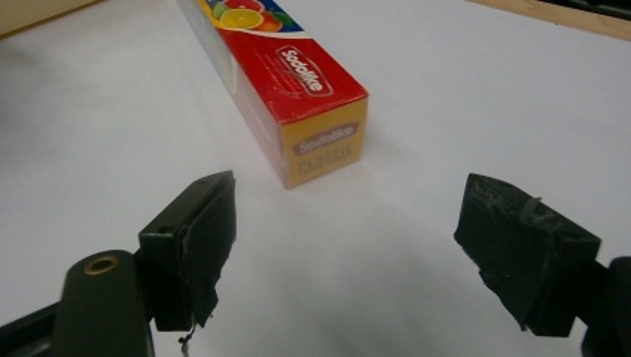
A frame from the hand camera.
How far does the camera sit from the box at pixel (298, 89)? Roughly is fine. Approximately 17cm
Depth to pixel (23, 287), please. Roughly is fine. Approximately 16cm
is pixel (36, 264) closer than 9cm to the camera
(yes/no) No
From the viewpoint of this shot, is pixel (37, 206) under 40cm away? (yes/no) Yes
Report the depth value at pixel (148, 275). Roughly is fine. Approximately 7cm
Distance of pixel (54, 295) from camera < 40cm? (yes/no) Yes
